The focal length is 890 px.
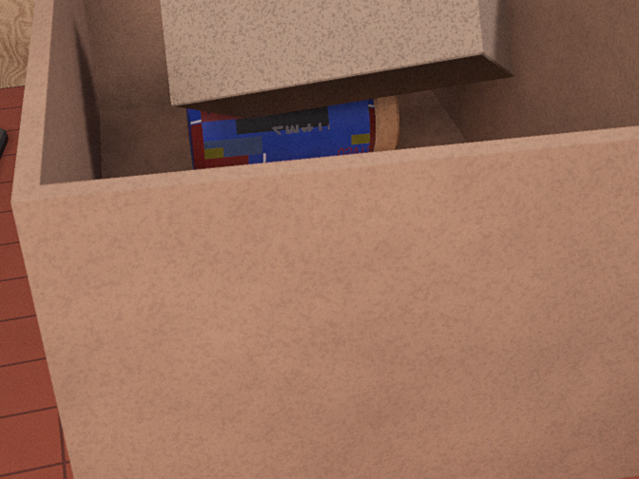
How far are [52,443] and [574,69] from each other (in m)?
0.307

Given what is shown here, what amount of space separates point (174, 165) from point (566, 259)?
1.095 feet

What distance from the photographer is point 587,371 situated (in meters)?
0.338

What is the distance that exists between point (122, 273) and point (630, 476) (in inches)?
9.61

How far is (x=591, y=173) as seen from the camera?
0.282 m

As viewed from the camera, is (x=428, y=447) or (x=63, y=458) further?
(x=63, y=458)

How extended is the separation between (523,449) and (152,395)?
0.153 metres

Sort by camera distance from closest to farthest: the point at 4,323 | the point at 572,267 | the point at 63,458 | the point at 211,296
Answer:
the point at 211,296
the point at 572,267
the point at 63,458
the point at 4,323

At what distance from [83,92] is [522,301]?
282mm

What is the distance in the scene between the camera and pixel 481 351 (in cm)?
32.0

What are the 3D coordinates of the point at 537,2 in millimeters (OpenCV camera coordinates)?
(117, -127, 480)

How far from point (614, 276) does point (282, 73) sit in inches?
7.36

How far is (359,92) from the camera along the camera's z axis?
0.468 meters

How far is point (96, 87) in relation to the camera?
2.057 feet

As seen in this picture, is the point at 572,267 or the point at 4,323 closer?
the point at 572,267

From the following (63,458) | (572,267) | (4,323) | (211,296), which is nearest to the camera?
(211,296)

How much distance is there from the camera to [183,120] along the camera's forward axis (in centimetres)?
62.9

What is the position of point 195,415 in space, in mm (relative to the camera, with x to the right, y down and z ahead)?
(-43, 61, 309)

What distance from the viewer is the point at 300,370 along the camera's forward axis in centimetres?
30.6

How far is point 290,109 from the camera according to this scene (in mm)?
506

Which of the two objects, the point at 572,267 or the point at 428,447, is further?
the point at 428,447

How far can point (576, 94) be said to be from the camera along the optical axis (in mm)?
449

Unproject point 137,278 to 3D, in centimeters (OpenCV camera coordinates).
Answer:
(-5.5, 1.2, 26.9)
